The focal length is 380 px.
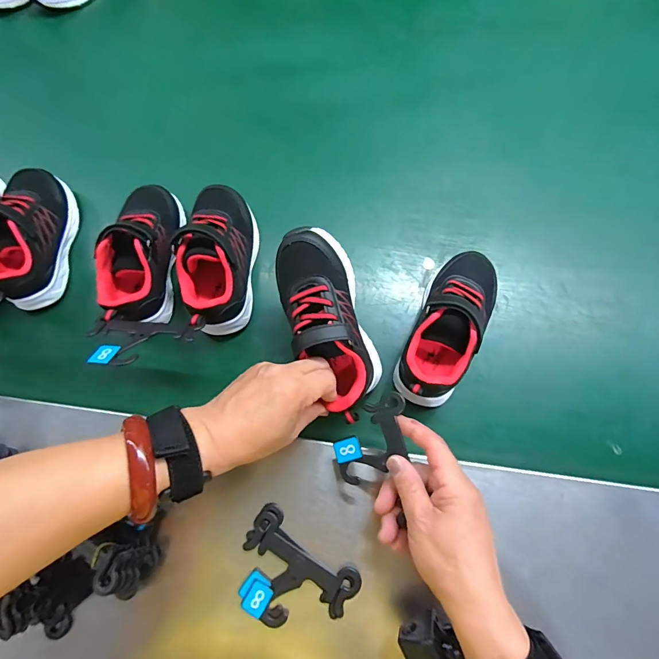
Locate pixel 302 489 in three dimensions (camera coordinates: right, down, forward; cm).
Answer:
(-2.6, 15.1, 35.9)

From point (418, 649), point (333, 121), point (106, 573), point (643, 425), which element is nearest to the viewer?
point (418, 649)

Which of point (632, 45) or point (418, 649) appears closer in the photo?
point (418, 649)

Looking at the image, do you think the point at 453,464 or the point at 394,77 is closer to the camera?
the point at 453,464

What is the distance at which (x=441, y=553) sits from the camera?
255mm

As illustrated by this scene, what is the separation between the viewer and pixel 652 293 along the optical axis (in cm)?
44.0

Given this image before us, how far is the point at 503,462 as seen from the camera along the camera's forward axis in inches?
14.53

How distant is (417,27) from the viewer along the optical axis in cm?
54.1

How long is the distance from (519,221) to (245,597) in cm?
48.5

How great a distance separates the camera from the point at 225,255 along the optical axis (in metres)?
0.38

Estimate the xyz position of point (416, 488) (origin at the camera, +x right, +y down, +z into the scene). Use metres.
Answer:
(0.066, 0.120, 0.287)

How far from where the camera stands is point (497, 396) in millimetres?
398

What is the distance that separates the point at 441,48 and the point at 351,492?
592 mm

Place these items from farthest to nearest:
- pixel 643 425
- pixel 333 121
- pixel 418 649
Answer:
1. pixel 333 121
2. pixel 643 425
3. pixel 418 649

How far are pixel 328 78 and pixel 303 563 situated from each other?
0.58 meters

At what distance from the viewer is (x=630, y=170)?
49.9 cm

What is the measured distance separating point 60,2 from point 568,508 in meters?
0.94

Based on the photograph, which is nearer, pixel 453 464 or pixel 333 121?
pixel 453 464

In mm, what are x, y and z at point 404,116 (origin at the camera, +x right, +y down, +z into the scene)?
(103, -294, 525)

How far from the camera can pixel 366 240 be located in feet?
1.51

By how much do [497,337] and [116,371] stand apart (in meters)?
0.43

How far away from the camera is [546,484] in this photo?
34.7 centimetres

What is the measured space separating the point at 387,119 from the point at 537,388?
1.298 ft
